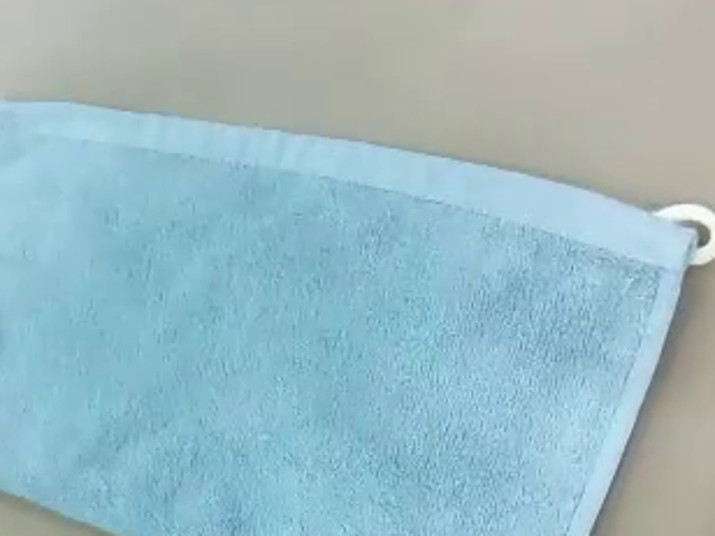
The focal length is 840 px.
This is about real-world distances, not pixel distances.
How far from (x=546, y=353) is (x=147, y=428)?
174 mm

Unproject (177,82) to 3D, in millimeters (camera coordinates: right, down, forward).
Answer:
(-81, -88, 379)

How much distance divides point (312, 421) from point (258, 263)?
2.72 inches

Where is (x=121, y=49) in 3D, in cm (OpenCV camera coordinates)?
(-11.3, -11.1, 39.6)

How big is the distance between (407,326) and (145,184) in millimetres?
142

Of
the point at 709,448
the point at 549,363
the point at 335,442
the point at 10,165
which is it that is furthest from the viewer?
the point at 10,165

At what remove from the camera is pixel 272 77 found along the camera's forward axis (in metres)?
0.360

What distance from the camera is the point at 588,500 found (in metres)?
0.277

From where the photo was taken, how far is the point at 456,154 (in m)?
0.322

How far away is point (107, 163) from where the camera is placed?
0.386 meters

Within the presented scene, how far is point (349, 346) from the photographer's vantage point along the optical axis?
324 mm

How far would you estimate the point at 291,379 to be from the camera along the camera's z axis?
1.084 feet

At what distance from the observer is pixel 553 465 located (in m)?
0.286

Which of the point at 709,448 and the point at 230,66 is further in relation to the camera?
the point at 230,66

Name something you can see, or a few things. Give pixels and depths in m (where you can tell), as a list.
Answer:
- small ring tag [688, 230]
- towel [289, 374]: 0.331 m

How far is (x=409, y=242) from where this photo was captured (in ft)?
1.053

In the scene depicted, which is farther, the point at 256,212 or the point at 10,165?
the point at 10,165

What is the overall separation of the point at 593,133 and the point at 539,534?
0.477 ft
